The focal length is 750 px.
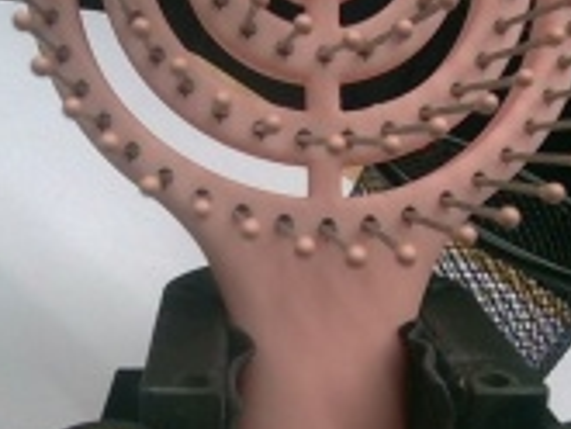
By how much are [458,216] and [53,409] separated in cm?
16.3

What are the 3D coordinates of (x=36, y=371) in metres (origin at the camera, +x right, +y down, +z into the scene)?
(-0.076, 0.048, 0.223)

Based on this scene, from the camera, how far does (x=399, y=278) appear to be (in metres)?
0.087

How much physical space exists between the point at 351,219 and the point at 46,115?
33.7 cm

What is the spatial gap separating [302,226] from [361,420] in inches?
0.90

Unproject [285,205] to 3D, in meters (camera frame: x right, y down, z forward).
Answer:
(0.000, -0.001, 0.084)

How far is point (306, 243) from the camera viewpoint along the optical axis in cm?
8.3

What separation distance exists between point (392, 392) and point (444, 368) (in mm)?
10

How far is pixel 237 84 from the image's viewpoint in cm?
8.8

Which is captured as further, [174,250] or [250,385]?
[174,250]

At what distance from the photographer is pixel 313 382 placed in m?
0.084

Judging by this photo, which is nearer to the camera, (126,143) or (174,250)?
(126,143)

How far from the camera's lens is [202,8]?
0.091 metres

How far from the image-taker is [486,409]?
0.072m

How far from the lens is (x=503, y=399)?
7.2cm

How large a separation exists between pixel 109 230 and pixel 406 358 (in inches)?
9.65

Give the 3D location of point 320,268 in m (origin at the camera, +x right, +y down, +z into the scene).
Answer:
(0.004, 0.006, 0.084)

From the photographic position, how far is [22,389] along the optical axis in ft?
0.703

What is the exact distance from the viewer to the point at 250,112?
0.282 ft

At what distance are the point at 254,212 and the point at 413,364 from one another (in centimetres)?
2.5
